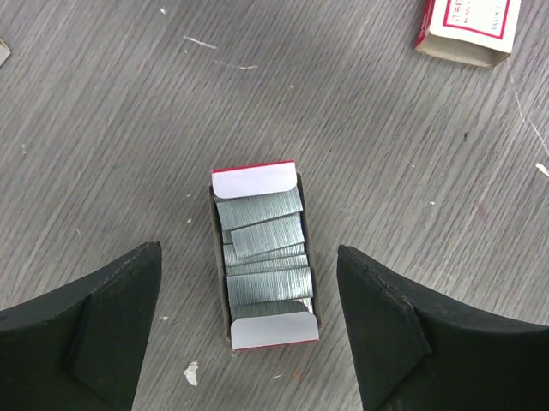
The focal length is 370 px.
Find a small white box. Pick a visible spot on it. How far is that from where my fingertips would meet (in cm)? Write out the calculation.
Where the fingertips would meet: pixel (248, 252), depth ≈ 14.9 cm
Small white box: pixel (467, 26), depth ≈ 15.7 cm
Forward = object depth - fingertip depth = 15.7 - 14.9 = 0.8 cm
Right of the fingertips ≈ 9.4 cm
Down from the fingertips ≈ -9.6 cm
Total distance = sqrt(forward^2 + right^2 + down^2) = sqrt(0.8^2 + 9.4^2 + (-9.6)^2) = 13.5 cm
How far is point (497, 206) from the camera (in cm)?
16.7
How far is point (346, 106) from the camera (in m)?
0.17
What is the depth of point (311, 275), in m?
0.16
